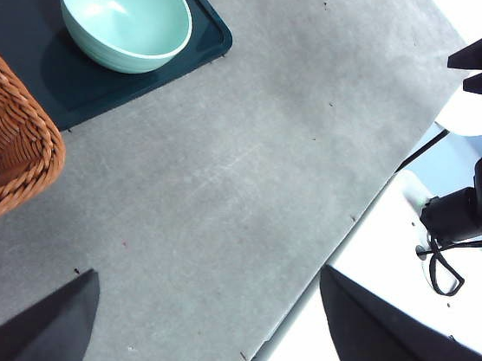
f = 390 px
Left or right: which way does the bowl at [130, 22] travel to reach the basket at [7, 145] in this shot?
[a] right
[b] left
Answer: [b] left
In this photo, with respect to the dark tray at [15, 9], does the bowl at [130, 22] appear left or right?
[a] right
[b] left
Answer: [a] right
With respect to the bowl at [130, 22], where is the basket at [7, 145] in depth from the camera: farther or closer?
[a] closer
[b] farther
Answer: [a] closer
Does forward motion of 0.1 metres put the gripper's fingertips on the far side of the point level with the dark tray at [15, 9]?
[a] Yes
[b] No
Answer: [b] No
